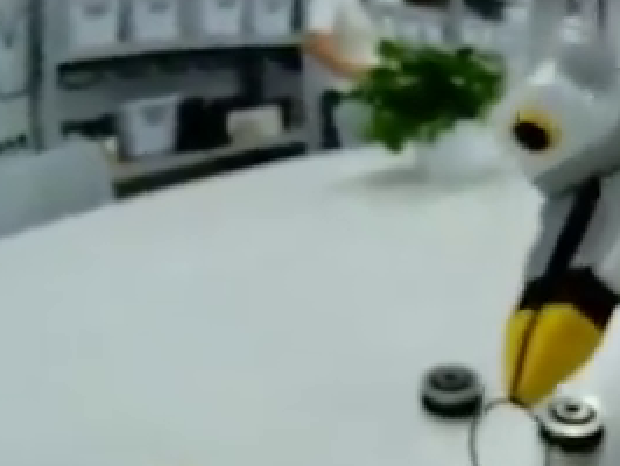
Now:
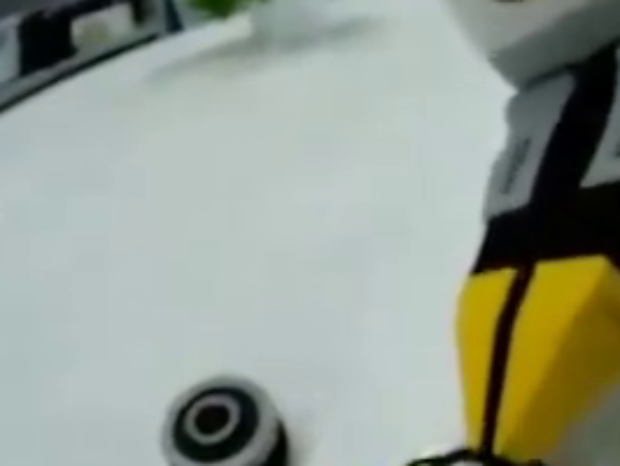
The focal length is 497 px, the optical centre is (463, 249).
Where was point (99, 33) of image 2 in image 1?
[250, 129]
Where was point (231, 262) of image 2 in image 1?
[438, 322]
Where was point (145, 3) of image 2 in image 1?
[293, 110]
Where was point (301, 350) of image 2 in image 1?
[485, 364]
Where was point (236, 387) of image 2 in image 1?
[461, 367]
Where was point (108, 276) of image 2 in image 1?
[352, 319]
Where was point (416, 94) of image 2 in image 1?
hidden
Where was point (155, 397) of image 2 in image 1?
[400, 376]
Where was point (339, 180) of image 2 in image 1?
[499, 287]
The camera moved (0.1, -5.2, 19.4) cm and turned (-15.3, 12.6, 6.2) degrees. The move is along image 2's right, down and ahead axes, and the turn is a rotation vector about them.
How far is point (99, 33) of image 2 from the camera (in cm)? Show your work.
Same point in image 1: (250, 129)
Lens distortion: too large to triangulate
Estimated depth ≈ 175.9 cm
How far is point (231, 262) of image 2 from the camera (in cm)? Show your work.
Same point in image 1: (438, 322)
Lens distortion: too large to triangulate
Estimated depth ≈ 23.9 cm
